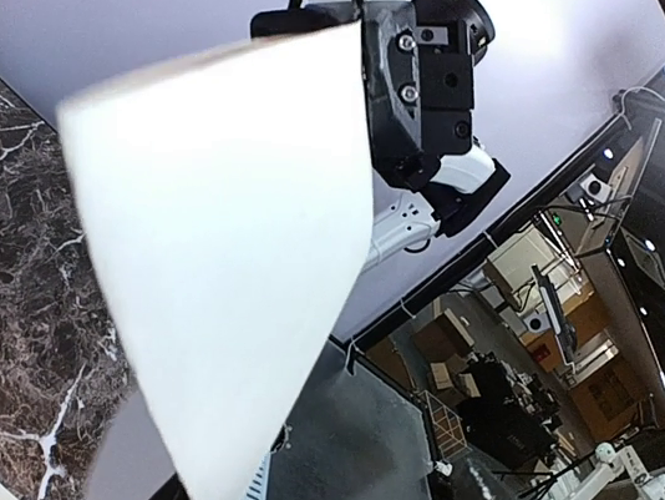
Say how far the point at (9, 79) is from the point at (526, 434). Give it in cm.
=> Roughly 385.2 cm.
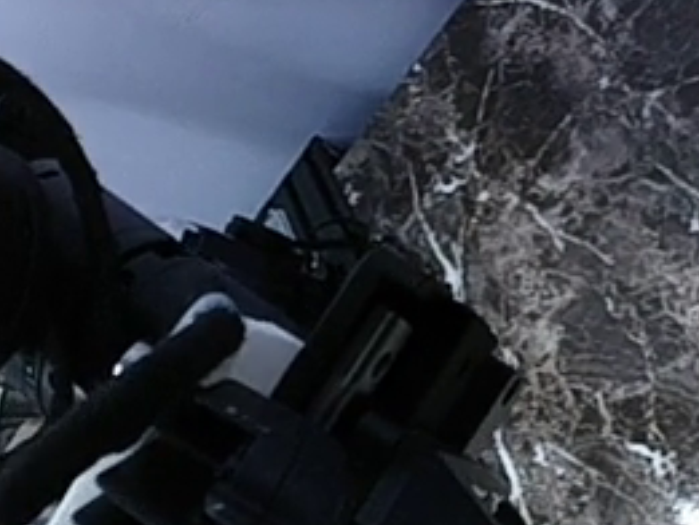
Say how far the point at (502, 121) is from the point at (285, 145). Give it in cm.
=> Roughly 22.4 cm.
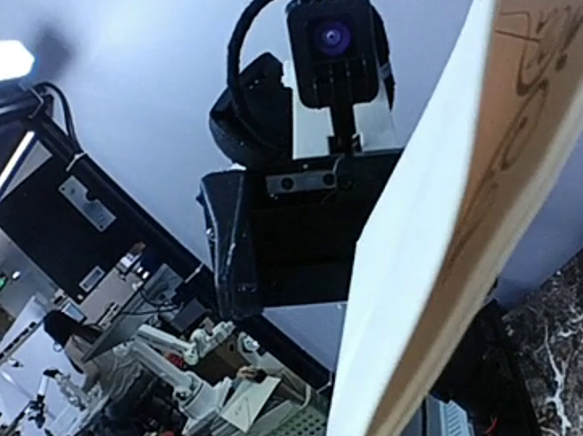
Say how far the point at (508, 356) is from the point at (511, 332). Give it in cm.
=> Roughly 5.0 cm.
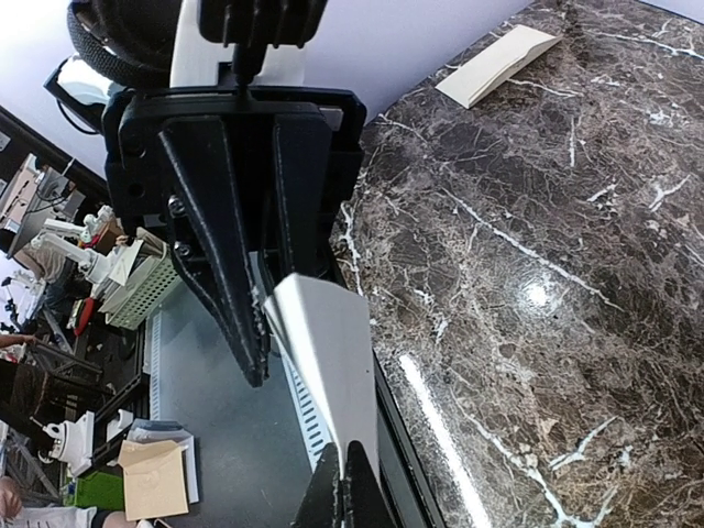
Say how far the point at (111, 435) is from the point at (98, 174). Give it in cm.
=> Roughly 58.8 cm.
